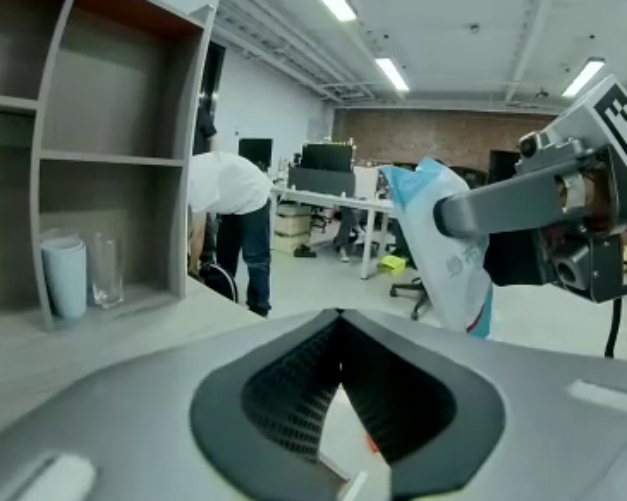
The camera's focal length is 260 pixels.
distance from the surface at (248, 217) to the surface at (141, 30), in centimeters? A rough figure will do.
roughly 118 centimeters
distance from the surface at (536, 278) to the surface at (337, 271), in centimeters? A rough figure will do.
roughly 252 centimeters
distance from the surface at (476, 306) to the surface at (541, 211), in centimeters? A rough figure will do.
roughly 8 centimeters
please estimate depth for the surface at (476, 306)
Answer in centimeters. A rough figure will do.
Approximately 17 centimeters.
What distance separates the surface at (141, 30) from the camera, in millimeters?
Roughly 358 millimeters.
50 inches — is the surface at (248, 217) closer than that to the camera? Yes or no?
no
